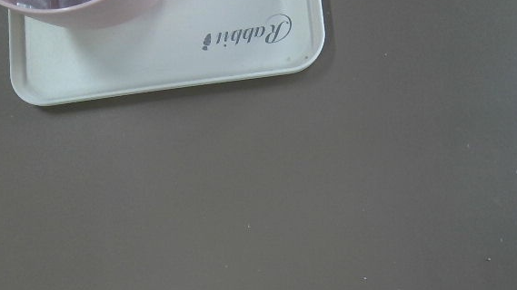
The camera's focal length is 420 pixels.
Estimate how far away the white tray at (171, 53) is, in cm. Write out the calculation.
Physical span: about 30.8 cm
Edges: (10, 55), (322, 14)
Span in pixels = sqrt((322 - 10)^2 + (55 - 14)^2) = 315 px
Depth = focal length * physical span / span in pixels = 420 * 30.8 / 315 = 41.1 cm
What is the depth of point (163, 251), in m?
0.393
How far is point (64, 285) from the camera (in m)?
0.398
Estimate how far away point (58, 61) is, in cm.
41.3
